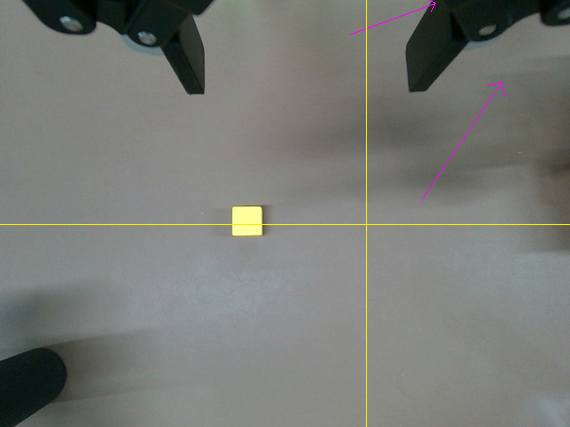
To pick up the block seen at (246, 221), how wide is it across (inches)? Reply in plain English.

About 2.3 in, judging by the image.

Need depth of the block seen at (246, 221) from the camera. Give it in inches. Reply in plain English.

23.8 in.

